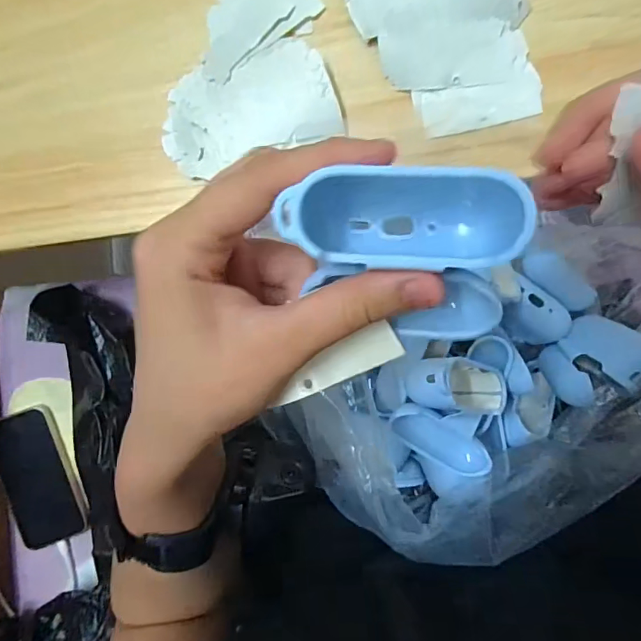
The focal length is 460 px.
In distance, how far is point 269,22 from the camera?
29.1 centimetres

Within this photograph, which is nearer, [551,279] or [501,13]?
[501,13]

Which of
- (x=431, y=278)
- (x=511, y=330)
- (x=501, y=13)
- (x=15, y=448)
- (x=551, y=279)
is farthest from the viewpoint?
(x=15, y=448)

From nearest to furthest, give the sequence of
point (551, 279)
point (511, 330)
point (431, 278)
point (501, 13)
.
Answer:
point (431, 278) → point (501, 13) → point (551, 279) → point (511, 330)

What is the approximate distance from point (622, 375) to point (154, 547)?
0.282 metres

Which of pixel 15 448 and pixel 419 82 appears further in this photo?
pixel 15 448

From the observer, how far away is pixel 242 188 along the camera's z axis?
5.40 inches

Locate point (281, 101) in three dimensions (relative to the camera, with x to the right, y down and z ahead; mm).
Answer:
(-25, -135, 278)

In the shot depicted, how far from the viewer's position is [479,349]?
11.81 inches

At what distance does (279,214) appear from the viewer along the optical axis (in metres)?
0.131

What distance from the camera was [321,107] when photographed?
0.921 feet

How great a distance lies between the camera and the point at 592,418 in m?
0.317

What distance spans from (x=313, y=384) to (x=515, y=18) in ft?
0.847

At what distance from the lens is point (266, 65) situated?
11.11 inches

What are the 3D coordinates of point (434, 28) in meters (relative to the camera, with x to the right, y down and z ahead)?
(0.067, -0.174, 0.273)

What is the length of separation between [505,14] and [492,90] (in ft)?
0.138

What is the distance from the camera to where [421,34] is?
27.6 centimetres

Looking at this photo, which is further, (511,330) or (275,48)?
(511,330)

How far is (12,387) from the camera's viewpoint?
1.657 feet

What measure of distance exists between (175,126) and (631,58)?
0.938ft

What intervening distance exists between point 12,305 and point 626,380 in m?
0.581

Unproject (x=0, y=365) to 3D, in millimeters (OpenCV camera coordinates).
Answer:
(-369, 50, 509)

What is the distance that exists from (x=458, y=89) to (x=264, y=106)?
0.119 m
